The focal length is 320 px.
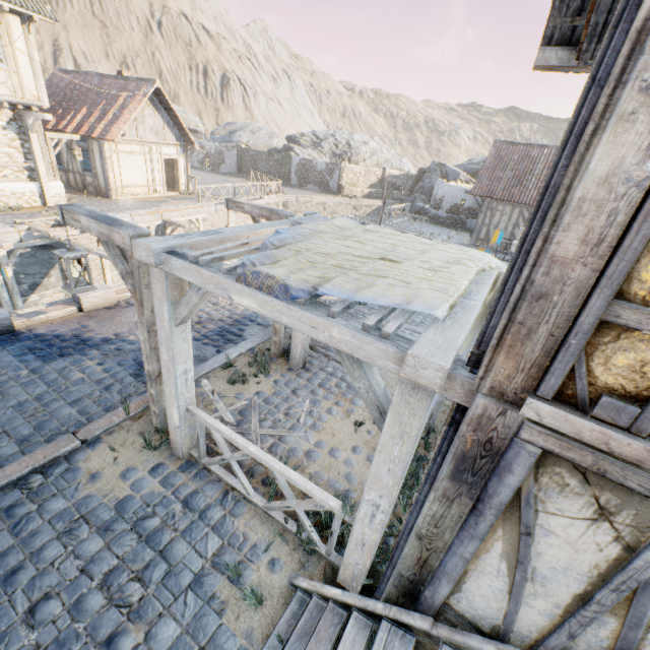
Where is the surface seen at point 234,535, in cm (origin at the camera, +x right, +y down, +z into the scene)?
(-106, 245, 377)

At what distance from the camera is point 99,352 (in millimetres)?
6320

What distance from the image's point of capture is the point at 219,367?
6.45 metres

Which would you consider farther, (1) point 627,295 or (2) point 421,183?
(2) point 421,183

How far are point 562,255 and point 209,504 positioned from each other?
14.5ft

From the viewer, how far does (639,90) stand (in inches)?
45.7

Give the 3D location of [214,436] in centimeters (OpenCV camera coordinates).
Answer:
(-138, 139, 407)

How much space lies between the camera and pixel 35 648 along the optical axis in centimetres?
277

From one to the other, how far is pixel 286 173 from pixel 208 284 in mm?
36653

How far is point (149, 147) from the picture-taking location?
19.1 meters

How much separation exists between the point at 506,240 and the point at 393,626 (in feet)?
68.2

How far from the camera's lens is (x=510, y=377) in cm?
173

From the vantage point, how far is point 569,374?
1.58m

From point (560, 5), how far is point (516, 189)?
15.6 meters

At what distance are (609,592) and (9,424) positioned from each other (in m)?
6.72

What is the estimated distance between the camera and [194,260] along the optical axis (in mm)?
3014

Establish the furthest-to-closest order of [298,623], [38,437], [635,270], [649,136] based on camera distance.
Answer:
[38,437], [298,623], [635,270], [649,136]

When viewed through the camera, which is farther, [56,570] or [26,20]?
[26,20]

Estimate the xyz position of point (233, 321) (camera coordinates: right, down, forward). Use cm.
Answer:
(-229, -9, 810)

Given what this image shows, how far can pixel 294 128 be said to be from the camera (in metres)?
70.6

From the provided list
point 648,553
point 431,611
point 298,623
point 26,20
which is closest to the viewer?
point 648,553

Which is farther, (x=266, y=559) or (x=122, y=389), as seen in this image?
(x=122, y=389)

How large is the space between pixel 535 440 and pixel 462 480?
56 centimetres
